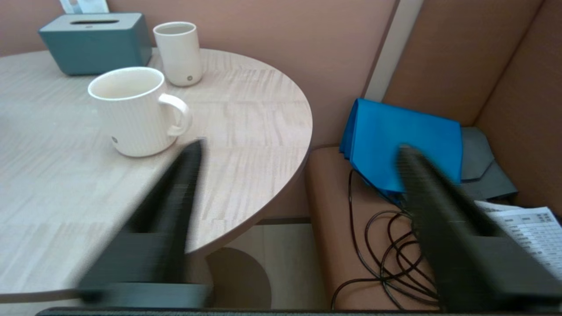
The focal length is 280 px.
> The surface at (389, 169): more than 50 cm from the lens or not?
Yes
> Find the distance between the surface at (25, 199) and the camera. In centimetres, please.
Approximately 33.8 cm.
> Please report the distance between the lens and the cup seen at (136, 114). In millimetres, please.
352 mm.
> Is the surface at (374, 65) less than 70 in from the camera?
Yes
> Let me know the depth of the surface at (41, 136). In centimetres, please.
Roughly 42.8 cm.
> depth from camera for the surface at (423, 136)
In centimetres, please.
It's 73.0 cm away.
